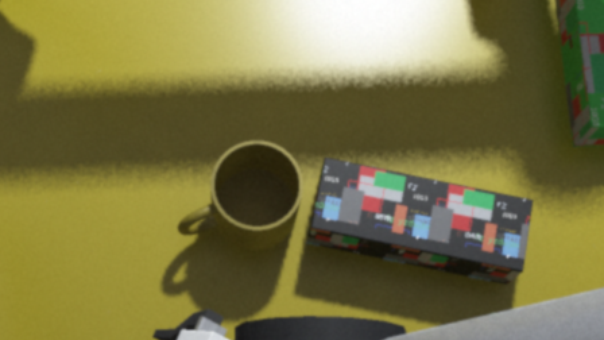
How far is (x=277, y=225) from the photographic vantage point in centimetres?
105.9

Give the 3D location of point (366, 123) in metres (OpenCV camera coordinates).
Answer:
(0.062, -0.045, 1.180)

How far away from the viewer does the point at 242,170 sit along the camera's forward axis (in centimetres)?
115.4

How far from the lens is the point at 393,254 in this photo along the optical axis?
1.12 meters

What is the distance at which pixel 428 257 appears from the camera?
1100 millimetres

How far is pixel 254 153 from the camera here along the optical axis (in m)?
1.10

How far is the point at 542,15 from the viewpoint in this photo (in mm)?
1222

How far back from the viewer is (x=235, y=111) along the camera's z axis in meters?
1.18

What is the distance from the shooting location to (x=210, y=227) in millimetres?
1119

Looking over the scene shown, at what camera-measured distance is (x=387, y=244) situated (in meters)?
1.09

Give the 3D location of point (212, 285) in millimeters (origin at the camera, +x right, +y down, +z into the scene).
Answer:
(-83, 107, 1128)
